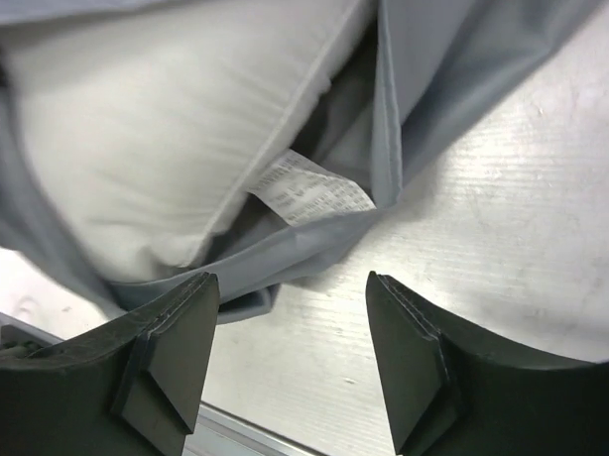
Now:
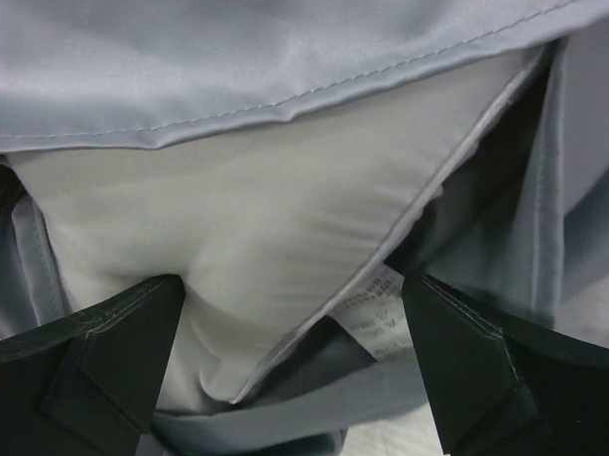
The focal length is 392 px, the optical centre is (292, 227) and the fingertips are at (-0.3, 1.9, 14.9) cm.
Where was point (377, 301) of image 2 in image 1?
[289, 175]
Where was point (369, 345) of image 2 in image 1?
[284, 214]
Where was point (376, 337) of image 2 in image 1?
[289, 206]
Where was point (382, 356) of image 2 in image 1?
[294, 221]
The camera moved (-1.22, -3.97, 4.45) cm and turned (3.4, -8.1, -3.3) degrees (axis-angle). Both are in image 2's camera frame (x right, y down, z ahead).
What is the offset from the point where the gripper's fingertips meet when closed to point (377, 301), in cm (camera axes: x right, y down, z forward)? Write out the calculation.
In image 1: (289, 175)
Lens distortion: small
With the camera's turn undone = (289, 175) rotated by (-3.4, 8.1, 3.3) degrees = (347, 200)
Disparity in y = 200 - 301 = -101 px
Pixels from centre = 200 - 227 = -27 px
Depth = (focal length * move down - pixels from centre * move ahead) / disparity = (392 * (-3.97) - (-27) * 4.45) / (-101) = (-1556.24 - (-120.15)) / (-101) = -1436.09 / (-101) = 14.2 cm
Right of the camera = (x - centre x) * depth / focal length = (377 - 292) * 14.2 / 392 = 3.1 cm
Down from the camera = (y - centre y) * depth / focal length = (301 - 227) * 14.2 / 392 = 2.7 cm
Offset = (right, down, depth) - fingertips = (3.1, 2.7, 14.2) - (-0.3, 1.9, 14.9) = (3.4, 0.8, -0.7) cm
Between the fingers? maybe
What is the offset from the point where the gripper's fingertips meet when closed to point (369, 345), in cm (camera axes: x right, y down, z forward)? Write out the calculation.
In image 1: (284, 214)
Lens distortion: small
With the camera's turn undone = (284, 214) rotated by (-3.4, 8.1, 3.3) degrees = (340, 238)
Disparity in y = 238 - 345 = -107 px
Pixels from centre = 238 - 227 = 11 px
Depth = (focal length * move down - pixels from centre * move ahead) / disparity = (392 * (-3.97) - 11 * 4.45) / (-107) = (-1556.24 - 48.95) / (-107) = -1605.19 / (-107) = 15.0 cm
Right of the camera = (x - centre x) * depth / focal length = (369 - 292) * 15.0 / 392 = 2.9 cm
Down from the camera = (y - centre y) * depth / focal length = (345 - 227) * 15.0 / 392 = 4.5 cm
Offset = (right, down, depth) - fingertips = (2.9, 4.5, 15.0) - (-0.3, 1.9, 14.9) = (3.2, 2.6, 0.1) cm
Between the fingers? maybe
